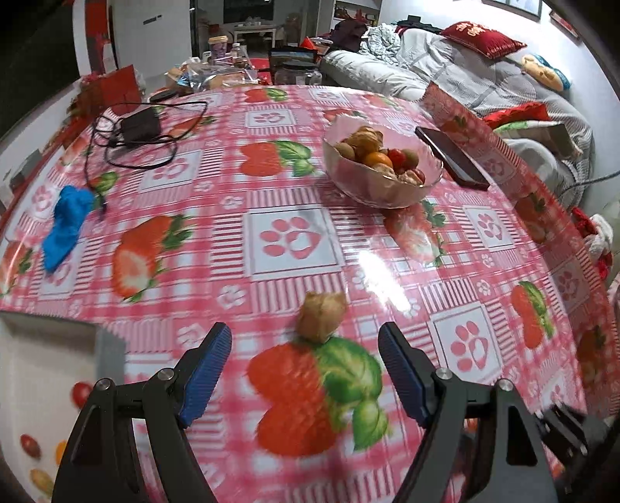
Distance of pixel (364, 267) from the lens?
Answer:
About 0.18m
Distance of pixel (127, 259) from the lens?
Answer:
About 0.17m
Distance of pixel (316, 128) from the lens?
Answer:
About 0.30m
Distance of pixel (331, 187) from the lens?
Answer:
About 0.23m
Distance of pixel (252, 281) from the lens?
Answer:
About 0.17m
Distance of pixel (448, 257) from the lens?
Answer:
About 0.20m
